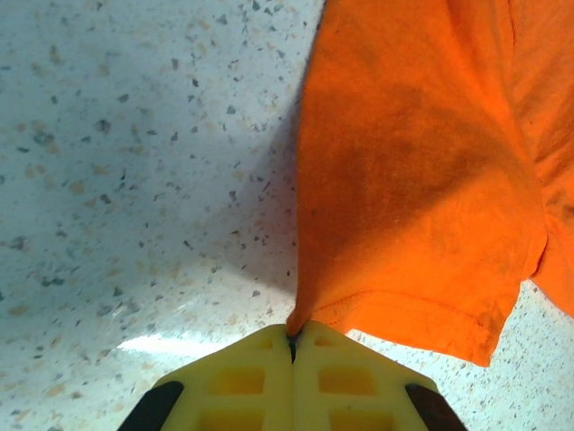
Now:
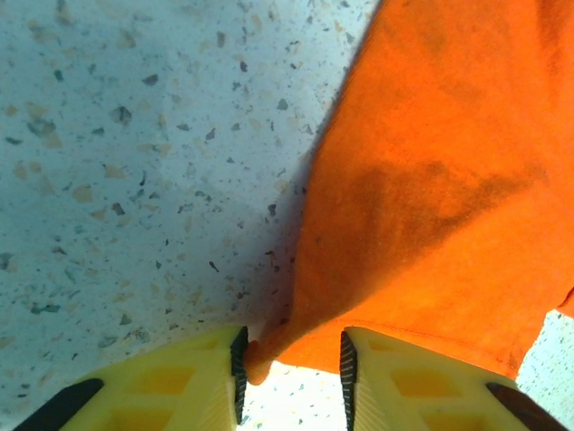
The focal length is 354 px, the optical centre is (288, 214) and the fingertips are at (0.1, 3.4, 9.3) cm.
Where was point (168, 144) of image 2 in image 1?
[140, 146]
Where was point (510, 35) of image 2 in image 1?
[431, 42]
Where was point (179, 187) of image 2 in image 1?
[153, 179]
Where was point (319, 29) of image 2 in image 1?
[254, 49]
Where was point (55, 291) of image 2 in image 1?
[60, 267]
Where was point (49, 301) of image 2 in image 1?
[55, 276]
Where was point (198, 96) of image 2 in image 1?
[161, 108]
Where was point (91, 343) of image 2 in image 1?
[90, 312]
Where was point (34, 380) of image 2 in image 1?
[46, 343]
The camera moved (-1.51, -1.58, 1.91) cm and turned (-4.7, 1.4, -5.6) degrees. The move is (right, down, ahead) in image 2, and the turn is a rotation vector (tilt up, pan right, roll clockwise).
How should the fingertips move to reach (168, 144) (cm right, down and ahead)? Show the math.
Match in image 1: (140, 146)
Lens distortion: small
Corrected for the turn = (140, 146) rotated by (4.7, -1.4, 5.6) degrees = (136, 99)
Parallax in y = 99 - 144 = -45 px
Pixels from centre = 99 - 214 = -115 px
Depth = (focal length × move down - pixels from centre × move ahead) / parallax = (354 × (-1.58) - (-115) × 1.91) / (-45) = (-559.32 - (-219.65)) / (-45) = -339.67 / (-45) = 7.5 cm
Right of the camera = (x - centre x) × depth / focal length = (168 - 288) × 7.5 / 354 = -2.5 cm
Down from the camera = (y - centre y) × depth / focal length = (144 - 214) × 7.5 / 354 = -1.5 cm
Offset = (right, down, depth) - fingertips = (-2.5, -1.5, 7.5) - (0.1, 3.4, 9.3) = (-2.6, -4.9, -1.8) cm
Between the fingers? no
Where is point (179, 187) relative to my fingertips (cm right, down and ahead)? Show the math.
Match in image 1: (153, 179)
Lens distortion: small
Corrected for the turn = (153, 179) rotated by (4.7, -1.4, 5.6) degrees = (147, 135)
Parallax in y = 135 - 187 = -52 px
Pixels from centre = 135 - 214 = -79 px
Depth = (focal length × move down - pixels from centre × move ahead) / parallax = (354 × (-1.58) - (-79) × 1.91) / (-52) = (-559.32 - (-150.89)) / (-52) = -408.43 / (-52) = 7.9 cm
Right of the camera = (x - centre x) × depth / focal length = (179 - 288) × 7.9 / 354 = -2.4 cm
Down from the camera = (y - centre y) × depth / focal length = (187 - 214) × 7.9 / 354 = -0.6 cm
Offset = (right, down, depth) - fingertips = (-2.4, -0.6, 7.9) - (0.1, 3.4, 9.3) = (-2.5, -4.0, -1.4) cm
Between the fingers? no
